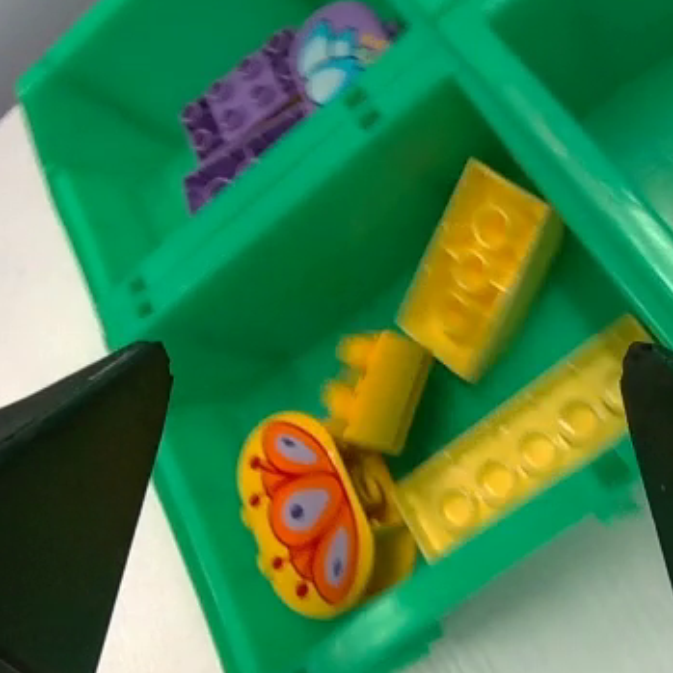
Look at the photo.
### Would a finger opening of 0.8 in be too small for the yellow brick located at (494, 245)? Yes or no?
Yes

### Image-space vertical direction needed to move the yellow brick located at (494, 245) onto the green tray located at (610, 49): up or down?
up

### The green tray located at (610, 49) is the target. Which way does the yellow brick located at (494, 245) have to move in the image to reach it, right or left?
right

